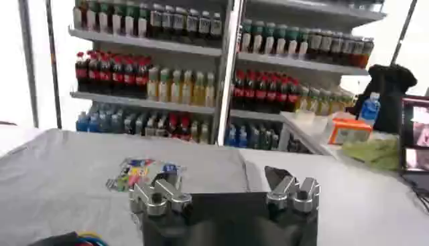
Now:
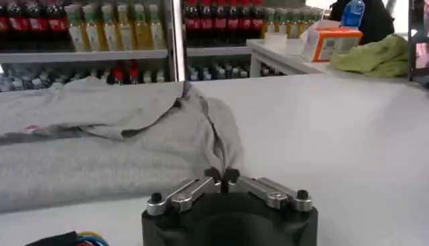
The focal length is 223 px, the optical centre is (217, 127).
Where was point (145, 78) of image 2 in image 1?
[192, 127]
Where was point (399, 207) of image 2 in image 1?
out of view
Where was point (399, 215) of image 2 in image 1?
out of view
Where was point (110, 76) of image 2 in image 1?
[166, 121]
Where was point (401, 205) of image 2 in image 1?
out of view
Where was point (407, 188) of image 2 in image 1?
out of view
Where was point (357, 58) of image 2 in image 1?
[361, 150]
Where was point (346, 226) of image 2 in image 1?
out of view
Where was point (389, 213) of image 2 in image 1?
out of view
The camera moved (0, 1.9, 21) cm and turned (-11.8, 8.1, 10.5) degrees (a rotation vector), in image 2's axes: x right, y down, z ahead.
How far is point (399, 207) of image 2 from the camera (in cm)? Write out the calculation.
Same point in image 1: out of view, so can't triangulate
Depth by eye ≈ 18.5 cm
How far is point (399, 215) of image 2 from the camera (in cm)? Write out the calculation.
Same point in image 1: out of view, so can't triangulate
Depth by eye ≈ 17.8 cm
